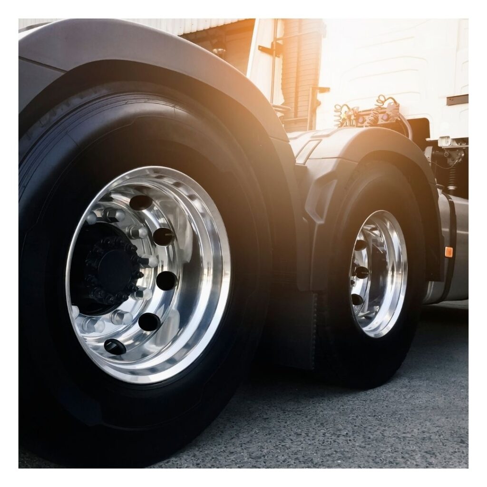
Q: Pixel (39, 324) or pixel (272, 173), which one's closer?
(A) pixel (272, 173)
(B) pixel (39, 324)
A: (B) pixel (39, 324)
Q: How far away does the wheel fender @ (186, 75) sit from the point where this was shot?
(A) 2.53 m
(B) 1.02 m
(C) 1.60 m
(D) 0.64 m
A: (A) 2.53 m
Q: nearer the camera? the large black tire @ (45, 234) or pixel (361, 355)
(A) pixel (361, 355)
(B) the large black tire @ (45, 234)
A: (B) the large black tire @ (45, 234)
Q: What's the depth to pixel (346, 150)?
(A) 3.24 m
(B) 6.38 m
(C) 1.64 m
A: (A) 3.24 m
